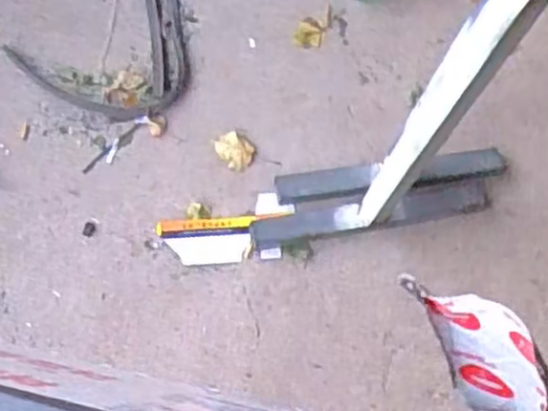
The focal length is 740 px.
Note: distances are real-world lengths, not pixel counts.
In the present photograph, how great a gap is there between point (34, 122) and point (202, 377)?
67.2 centimetres

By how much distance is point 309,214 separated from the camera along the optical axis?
5.141ft

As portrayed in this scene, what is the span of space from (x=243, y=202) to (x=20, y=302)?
0.50 metres

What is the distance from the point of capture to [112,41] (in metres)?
1.72

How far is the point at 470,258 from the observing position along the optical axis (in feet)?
5.29

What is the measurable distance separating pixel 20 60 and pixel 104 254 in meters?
0.51

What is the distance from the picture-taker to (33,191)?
61.00 inches

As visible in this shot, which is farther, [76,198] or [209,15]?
[209,15]

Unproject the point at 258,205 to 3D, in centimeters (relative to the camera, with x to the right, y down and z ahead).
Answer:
(-3.4, 0.1, 158.9)

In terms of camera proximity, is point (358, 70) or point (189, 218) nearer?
point (189, 218)

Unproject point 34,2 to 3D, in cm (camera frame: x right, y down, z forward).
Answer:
(-57.1, -48.5, 174.9)

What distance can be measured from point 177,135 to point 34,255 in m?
0.40

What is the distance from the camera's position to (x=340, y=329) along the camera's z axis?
59.75 inches

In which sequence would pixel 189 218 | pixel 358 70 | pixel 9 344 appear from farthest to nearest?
1. pixel 358 70
2. pixel 189 218
3. pixel 9 344

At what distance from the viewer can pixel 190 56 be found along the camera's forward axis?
1738 mm

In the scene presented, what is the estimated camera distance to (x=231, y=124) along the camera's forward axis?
5.418 feet

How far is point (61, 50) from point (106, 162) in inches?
12.16

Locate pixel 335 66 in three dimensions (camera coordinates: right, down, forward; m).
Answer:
(0.142, -0.325, 1.750)

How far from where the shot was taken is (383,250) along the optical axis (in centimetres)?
156.9

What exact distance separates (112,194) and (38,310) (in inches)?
11.27

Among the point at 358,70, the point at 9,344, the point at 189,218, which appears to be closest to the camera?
the point at 9,344

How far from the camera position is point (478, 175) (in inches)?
63.92

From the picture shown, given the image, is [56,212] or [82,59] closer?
[56,212]
